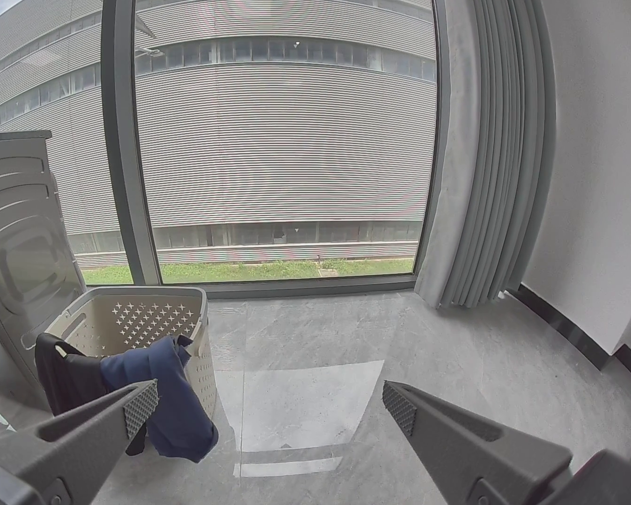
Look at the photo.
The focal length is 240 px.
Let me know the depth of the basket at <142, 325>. About 57.2 centimeters
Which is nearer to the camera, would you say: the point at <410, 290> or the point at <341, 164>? The point at <341, 164>
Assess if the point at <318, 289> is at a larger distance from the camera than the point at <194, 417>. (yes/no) Yes
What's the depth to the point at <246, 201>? About 106.8 centimeters
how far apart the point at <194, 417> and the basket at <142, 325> About 37.8 centimeters
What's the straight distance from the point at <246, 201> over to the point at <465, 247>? About 101.5 centimeters
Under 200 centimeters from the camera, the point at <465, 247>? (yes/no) Yes
